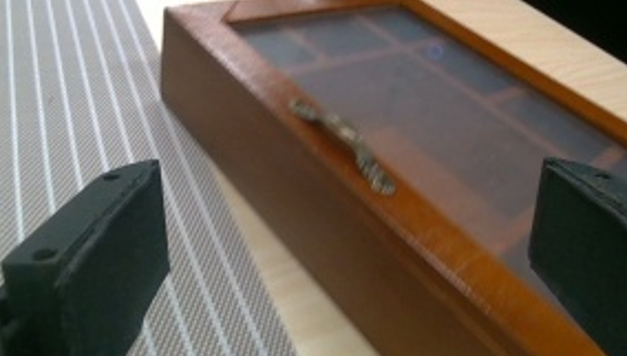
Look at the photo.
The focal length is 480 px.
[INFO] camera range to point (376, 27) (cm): 30.9
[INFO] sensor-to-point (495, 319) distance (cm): 15.0
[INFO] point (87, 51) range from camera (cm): 30.0
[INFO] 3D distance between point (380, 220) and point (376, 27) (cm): 17.8
